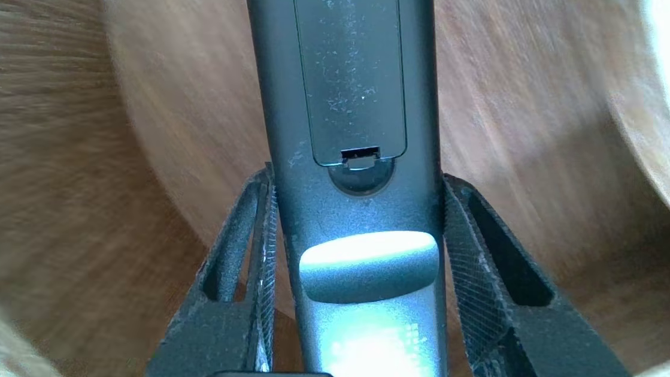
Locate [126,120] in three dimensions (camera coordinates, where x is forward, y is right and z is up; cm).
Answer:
(16.8, -9.3, 3.0)

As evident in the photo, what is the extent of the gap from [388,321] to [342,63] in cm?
7.1

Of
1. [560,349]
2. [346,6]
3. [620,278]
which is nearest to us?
[560,349]

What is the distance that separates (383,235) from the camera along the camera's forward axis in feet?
0.34

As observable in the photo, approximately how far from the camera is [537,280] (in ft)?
0.27

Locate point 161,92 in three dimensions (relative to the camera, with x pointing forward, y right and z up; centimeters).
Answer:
(17.0, -7.7, 4.3)

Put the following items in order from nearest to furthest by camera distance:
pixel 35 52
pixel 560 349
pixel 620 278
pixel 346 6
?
pixel 560 349, pixel 346 6, pixel 35 52, pixel 620 278

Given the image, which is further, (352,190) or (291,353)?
(291,353)

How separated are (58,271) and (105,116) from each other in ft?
0.23

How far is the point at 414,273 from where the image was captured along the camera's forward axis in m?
0.11

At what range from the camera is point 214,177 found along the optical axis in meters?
0.18

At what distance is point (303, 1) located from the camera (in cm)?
8.9

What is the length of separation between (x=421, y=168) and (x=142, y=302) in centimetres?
10.7

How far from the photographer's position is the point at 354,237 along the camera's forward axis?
0.10 metres

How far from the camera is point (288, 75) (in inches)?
3.70

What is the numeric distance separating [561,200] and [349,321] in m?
0.15

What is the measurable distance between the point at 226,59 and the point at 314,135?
0.09m

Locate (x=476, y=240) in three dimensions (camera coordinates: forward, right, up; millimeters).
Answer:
(90, 32, -12)

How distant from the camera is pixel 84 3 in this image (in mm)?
145

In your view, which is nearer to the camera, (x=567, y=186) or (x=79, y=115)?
(x=79, y=115)

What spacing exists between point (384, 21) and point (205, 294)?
7.3cm

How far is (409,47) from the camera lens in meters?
0.09

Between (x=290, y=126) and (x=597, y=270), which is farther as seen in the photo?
(x=597, y=270)
